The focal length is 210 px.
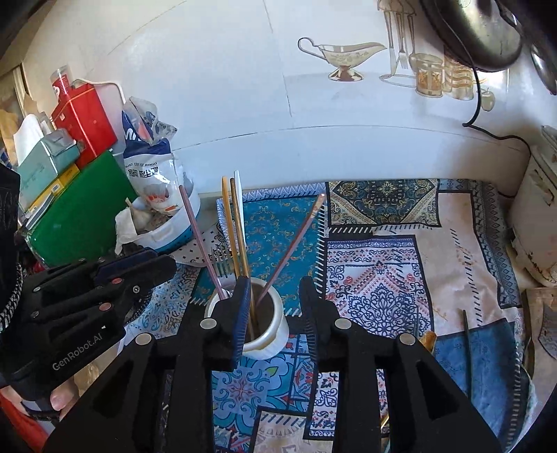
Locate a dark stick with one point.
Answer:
(469,351)

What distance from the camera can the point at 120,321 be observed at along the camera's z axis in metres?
0.08

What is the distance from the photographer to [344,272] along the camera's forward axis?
33.5 cm

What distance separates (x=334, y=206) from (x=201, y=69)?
0.37 metres

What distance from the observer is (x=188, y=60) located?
0.27 meters

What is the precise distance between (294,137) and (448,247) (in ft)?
1.18

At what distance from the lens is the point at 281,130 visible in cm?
35.5

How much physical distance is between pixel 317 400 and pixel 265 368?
0.282 ft

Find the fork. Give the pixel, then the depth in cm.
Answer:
[220, 265], 40.0 cm

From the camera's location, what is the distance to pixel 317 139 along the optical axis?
1.161 feet

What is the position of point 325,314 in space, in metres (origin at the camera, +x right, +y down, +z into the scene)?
(0.023, 0.036, 0.085)

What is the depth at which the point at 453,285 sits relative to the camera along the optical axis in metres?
0.26

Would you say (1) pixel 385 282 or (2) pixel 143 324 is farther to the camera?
(2) pixel 143 324

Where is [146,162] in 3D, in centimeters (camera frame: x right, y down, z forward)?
(-22.1, -11.8, 31.7)

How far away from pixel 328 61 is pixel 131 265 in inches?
14.16

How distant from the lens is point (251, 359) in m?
0.27

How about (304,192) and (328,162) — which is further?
(304,192)

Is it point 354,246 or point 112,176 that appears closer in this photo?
point 354,246

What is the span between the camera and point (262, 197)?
0.45 m
